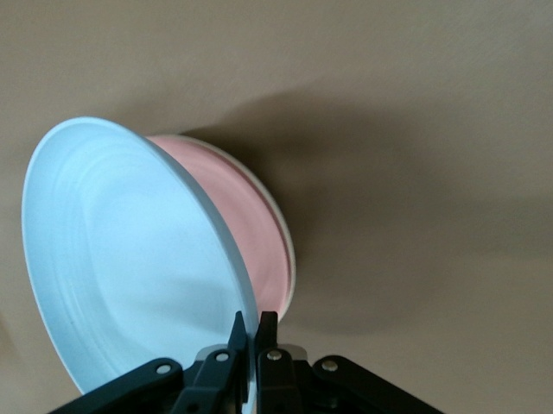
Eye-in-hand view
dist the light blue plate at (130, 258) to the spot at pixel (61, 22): 21.7 centimeters
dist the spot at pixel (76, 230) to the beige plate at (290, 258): 14.5 centimeters
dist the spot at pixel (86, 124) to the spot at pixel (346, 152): 15.6 centimeters
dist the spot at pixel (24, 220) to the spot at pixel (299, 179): 18.1 centimeters
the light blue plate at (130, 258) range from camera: 20.5 centimeters
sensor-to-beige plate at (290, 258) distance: 24.7 centimeters
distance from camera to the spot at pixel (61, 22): 27.4 centimeters
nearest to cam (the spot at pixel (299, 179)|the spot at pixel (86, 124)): The spot at pixel (86, 124)
